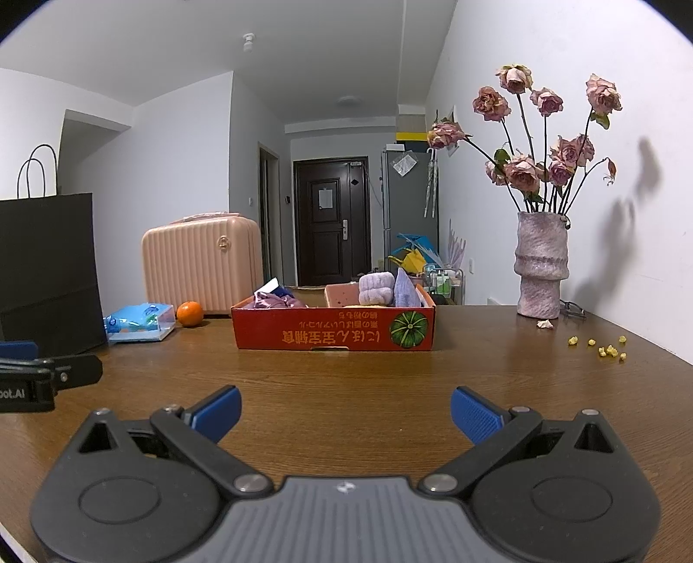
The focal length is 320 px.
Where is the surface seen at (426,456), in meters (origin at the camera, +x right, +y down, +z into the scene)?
(0.068, 0.123, 0.251)

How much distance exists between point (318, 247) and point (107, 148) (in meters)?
3.494

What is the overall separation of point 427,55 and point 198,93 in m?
2.268

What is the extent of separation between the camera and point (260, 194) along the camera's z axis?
3.691m

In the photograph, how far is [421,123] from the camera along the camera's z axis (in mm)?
3361

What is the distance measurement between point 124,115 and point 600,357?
424.9cm

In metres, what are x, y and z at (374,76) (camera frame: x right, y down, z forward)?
(0.297, -2.549, 2.797)

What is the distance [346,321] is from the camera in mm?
491

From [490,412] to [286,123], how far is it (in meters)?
5.127

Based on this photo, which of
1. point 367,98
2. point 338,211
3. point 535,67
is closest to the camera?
point 535,67

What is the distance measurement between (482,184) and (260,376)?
5.582 ft

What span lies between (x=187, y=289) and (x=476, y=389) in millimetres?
669

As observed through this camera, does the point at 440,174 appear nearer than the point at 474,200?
No

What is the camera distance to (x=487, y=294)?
1653mm

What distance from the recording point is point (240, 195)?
303.7 centimetres

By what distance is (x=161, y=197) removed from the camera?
9.127 feet

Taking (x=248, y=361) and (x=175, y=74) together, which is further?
(x=175, y=74)

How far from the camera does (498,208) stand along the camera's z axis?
4.633 feet

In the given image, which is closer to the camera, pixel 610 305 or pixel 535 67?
pixel 610 305

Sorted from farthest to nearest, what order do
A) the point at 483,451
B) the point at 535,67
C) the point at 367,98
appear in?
the point at 367,98, the point at 535,67, the point at 483,451

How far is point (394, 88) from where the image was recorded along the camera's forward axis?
310.1cm

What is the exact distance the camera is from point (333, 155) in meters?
4.579

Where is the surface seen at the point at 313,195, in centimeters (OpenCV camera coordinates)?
(-52.5, -183.8, 479.8)
